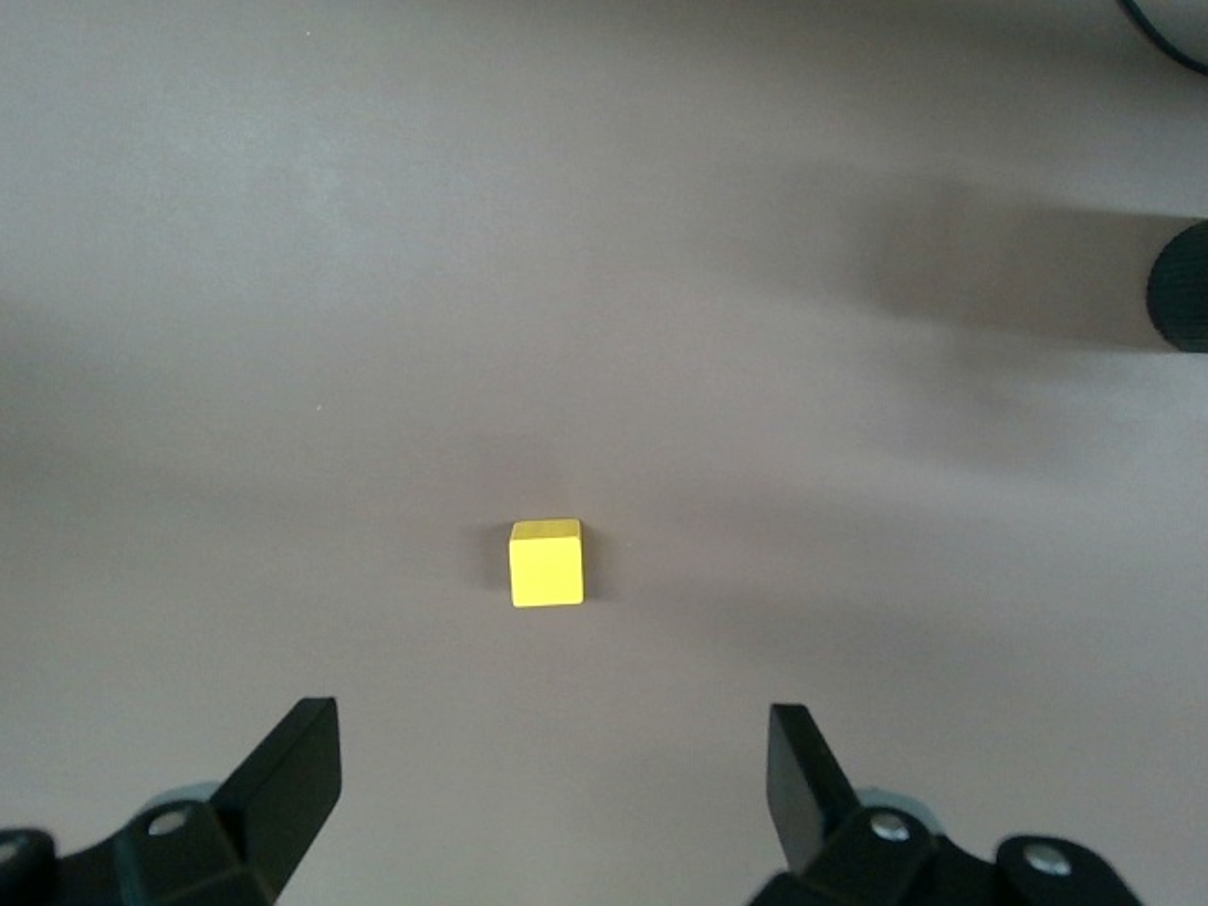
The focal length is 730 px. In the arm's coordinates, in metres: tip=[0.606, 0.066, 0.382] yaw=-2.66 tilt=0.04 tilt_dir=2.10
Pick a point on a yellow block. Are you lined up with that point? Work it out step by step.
Yellow block: pixel (548, 546)
Where the gripper would land: (588, 458)
Offset right in the picture ≈ -0.027 m
Offset up in the picture ≈ -0.054 m
Picture right, in the arm's axes = (cos(yaw), sin(yaw)) = (cos(-2.66), sin(-2.66)) = (-0.886, -0.463)
Picture up, in the arm's axes = (-sin(yaw), cos(yaw)) = (0.463, -0.886)
Move = offset right × picture right + offset up × picture up = -0.027 × (-0.886, -0.463) + (-0.054) × (0.463, -0.886) = (-0.001, 0.060) m
New position = tip + move = (0.606, 0.066) + (-0.001, 0.060) = (0.605, 0.126) m
Distance to move = √((-0.001)² + 0.060²) = 0.060 m
Lined up (within 0.02 m)? 0.060 ≥ 0.02, so no
